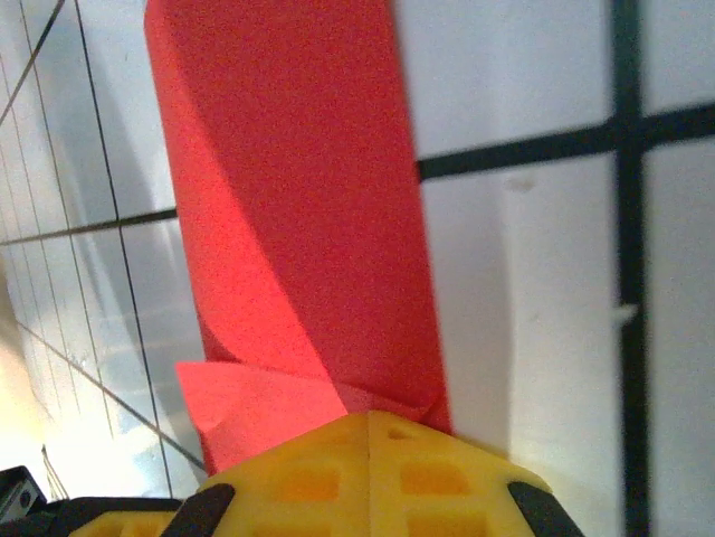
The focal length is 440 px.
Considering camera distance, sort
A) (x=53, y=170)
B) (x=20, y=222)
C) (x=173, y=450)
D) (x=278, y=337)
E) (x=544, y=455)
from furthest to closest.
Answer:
(x=20, y=222) → (x=53, y=170) → (x=173, y=450) → (x=278, y=337) → (x=544, y=455)

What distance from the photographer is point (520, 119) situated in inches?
2.41

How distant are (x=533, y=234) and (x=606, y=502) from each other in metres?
0.040

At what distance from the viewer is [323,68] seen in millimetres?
81

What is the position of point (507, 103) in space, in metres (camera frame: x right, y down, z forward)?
(0.021, -0.024, 0.062)

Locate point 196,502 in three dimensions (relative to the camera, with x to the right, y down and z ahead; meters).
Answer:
(-0.022, 0.032, 0.060)

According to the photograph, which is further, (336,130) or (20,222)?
(20,222)

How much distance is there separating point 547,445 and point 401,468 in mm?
23

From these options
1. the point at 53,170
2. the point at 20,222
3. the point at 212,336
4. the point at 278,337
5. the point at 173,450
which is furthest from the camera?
the point at 20,222

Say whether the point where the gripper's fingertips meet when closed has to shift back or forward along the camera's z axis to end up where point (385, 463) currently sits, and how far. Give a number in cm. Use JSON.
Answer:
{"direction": "back", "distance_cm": 2.4}

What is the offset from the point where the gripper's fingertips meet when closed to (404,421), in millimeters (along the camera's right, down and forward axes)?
(7, -6, -9)

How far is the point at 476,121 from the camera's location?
66mm

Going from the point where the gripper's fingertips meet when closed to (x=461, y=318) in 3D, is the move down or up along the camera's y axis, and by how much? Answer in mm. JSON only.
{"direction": "up", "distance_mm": 27}

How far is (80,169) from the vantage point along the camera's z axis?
224 mm

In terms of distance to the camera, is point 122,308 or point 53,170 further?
point 53,170

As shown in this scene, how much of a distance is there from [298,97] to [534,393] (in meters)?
0.069

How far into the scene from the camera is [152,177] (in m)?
0.158

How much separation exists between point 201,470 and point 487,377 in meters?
0.150

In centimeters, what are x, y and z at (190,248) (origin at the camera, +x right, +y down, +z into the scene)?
(-5.3, -0.8, 14.1)

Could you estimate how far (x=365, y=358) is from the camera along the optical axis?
9.0 cm

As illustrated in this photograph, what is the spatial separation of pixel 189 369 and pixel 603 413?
0.438 ft

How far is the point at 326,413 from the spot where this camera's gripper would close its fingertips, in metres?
0.014

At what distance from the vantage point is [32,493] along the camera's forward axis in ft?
0.562

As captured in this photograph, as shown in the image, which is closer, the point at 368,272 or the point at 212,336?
the point at 368,272

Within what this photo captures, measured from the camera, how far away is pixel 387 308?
83 millimetres

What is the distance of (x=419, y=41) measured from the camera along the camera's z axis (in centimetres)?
7.0

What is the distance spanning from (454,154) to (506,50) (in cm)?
1.6
